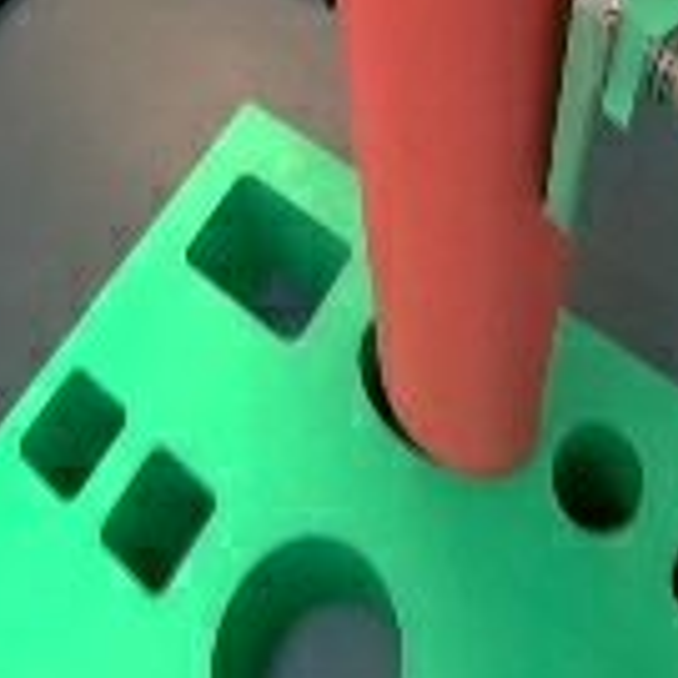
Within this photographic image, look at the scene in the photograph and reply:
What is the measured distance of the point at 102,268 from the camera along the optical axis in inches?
13.56

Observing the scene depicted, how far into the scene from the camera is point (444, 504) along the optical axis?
231mm

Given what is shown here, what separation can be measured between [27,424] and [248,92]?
0.532ft

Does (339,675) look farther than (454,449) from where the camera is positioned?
Yes

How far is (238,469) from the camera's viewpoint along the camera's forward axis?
0.246 m

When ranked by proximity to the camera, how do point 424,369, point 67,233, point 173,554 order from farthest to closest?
point 67,233 > point 173,554 > point 424,369

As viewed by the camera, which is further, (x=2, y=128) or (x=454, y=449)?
(x=2, y=128)

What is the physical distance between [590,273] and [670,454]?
9.3 cm

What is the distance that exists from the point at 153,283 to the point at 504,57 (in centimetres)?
18.2

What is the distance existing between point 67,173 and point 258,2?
0.112m

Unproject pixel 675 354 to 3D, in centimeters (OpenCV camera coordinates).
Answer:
(12.8, 0.5, 28.8)

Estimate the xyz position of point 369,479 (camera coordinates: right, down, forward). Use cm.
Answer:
(1.0, 3.1, 23.8)

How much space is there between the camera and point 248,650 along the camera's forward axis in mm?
252

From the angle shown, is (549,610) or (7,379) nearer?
(549,610)

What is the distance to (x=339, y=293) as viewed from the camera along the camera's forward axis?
264 millimetres

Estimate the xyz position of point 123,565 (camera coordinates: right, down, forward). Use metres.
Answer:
(-0.063, 0.049, 0.245)

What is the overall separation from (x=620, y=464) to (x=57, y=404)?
0.596 feet

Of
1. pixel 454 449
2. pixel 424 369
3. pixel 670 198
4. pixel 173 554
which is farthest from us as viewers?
pixel 670 198

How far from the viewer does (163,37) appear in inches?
15.49

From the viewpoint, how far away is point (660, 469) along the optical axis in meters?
0.224

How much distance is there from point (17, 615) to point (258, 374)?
8.5cm

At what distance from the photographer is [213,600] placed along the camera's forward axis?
0.761 ft

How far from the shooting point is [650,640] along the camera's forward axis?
8.18 inches
